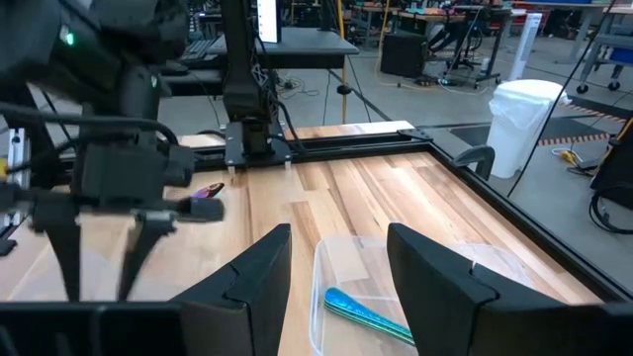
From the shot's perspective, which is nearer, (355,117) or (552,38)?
(355,117)

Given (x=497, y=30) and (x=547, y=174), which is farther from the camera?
(x=497, y=30)

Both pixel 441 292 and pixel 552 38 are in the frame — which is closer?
pixel 441 292

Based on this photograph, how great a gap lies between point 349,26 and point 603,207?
4796 mm

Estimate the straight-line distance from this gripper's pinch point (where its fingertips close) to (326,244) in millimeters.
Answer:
361

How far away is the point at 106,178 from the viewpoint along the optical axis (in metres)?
0.232

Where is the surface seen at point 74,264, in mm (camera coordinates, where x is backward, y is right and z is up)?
(-243, -185, -66)

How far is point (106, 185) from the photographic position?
0.233 m

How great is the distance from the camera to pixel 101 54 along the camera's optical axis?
0.749 ft

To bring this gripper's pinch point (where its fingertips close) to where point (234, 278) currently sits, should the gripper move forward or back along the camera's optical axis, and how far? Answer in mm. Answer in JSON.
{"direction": "back", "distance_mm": 42}

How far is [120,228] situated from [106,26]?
0.337m

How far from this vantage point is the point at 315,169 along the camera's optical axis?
65.0 cm

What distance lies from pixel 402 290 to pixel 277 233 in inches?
1.63

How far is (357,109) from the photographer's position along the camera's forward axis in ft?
11.371

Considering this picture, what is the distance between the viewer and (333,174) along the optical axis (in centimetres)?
63.7

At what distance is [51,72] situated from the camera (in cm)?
20.0

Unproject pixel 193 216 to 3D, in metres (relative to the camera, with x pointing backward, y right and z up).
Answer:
(-0.287, -0.110, -0.033)

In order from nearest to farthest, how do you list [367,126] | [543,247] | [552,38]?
[543,247], [367,126], [552,38]

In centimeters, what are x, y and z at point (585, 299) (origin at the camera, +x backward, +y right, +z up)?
(-38.7, 33.3, -14.7)

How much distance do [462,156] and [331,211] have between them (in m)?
0.301

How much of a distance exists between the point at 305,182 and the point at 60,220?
0.413 metres

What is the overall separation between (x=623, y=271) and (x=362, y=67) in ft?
14.336

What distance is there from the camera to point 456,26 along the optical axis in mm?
4681

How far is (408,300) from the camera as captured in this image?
0.301 feet

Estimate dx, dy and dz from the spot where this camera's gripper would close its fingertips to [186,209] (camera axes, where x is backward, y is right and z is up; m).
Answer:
(-0.175, -0.125, -0.008)

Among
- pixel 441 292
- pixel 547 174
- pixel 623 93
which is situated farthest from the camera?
pixel 623 93

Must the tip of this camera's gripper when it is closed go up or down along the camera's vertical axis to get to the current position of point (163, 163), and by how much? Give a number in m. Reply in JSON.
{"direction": "up", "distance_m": 0.031}
